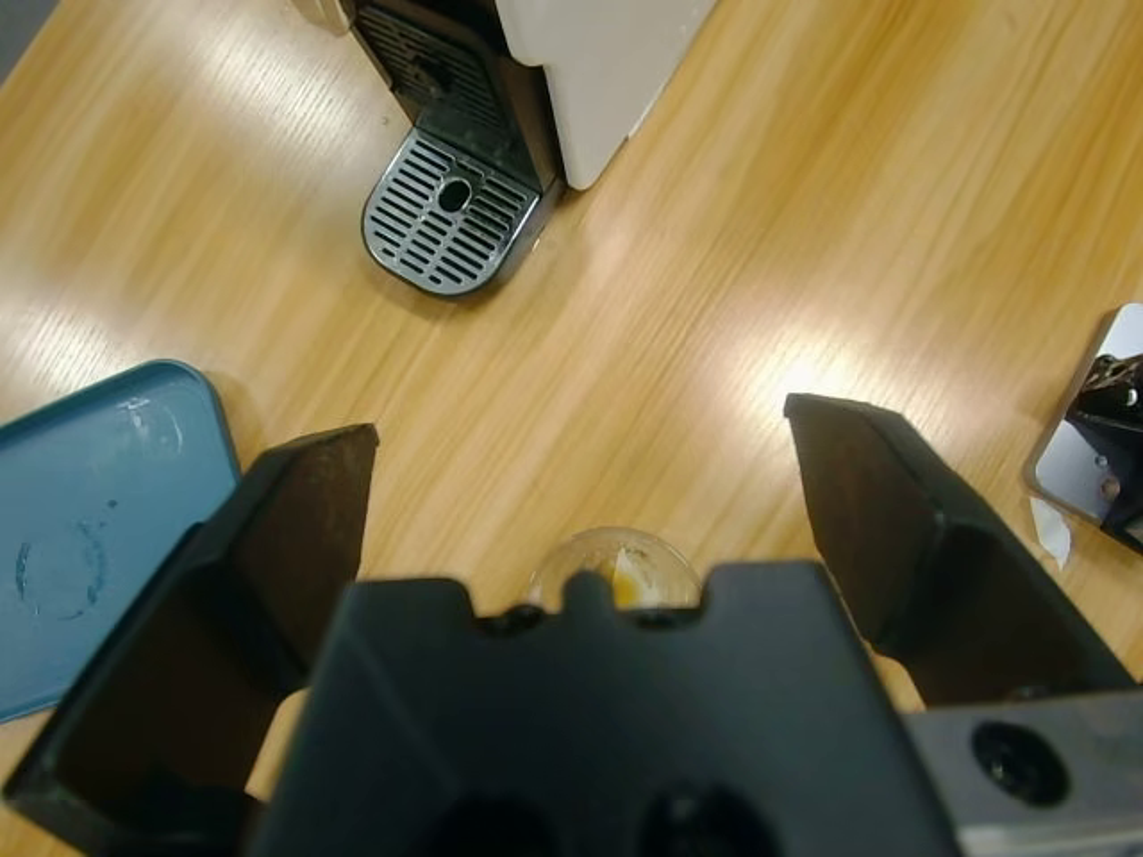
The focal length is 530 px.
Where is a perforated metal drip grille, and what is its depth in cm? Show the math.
Pixel: (447, 215)
Endpoints: (407, 280), (476, 161)
Apparent span = √((476 - 407)² + (280 - 161)²) = 138 px
Actual span ≈ 7.2 cm
Depth = focal length · actual span / apparent span = 530 · 7.2 / 138 = 27.7 cm
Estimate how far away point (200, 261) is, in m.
0.317
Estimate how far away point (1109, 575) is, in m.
0.254
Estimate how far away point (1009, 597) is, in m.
0.068
